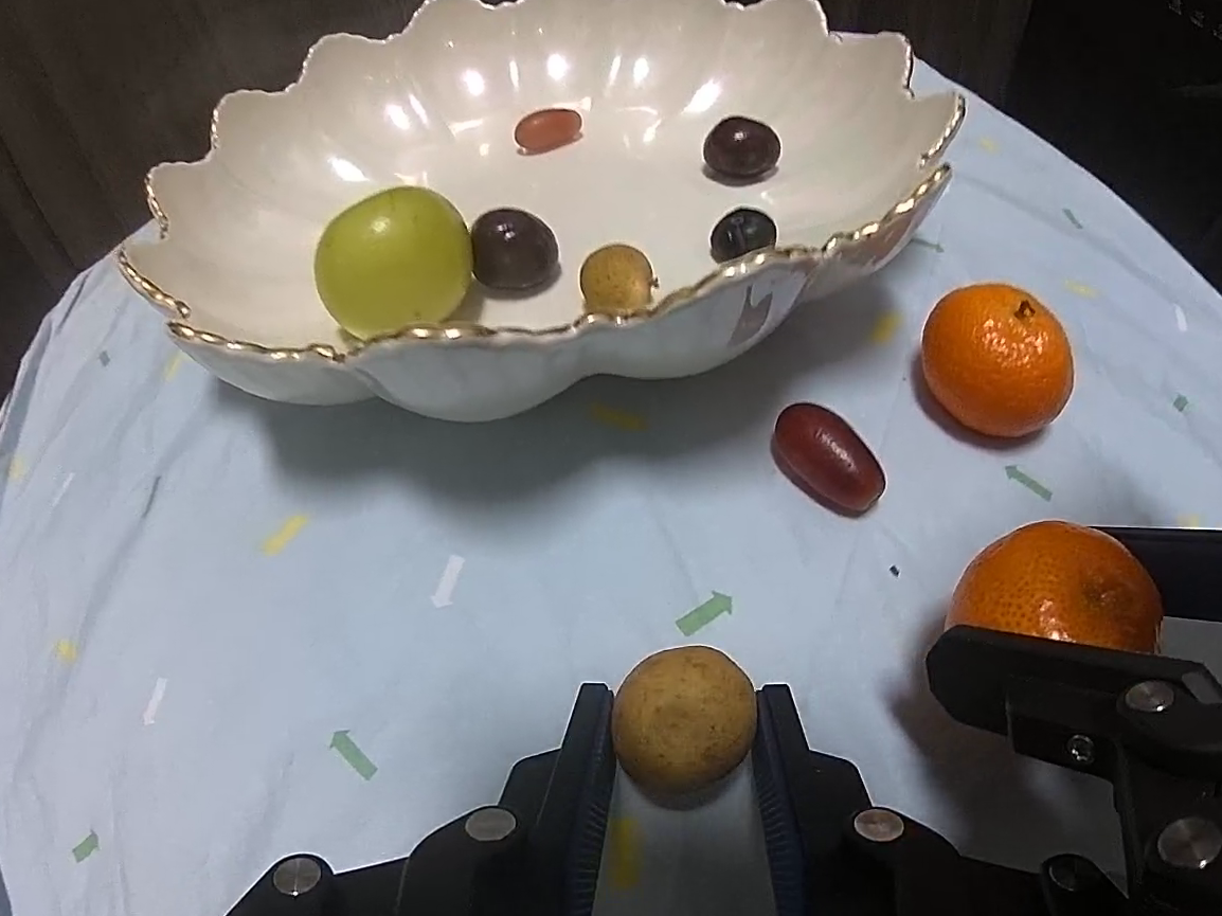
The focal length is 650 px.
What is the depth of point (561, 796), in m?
0.09
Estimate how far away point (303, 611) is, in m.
0.15
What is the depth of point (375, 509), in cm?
16.1
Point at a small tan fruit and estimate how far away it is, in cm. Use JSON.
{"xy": [683, 728], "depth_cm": 10.4}
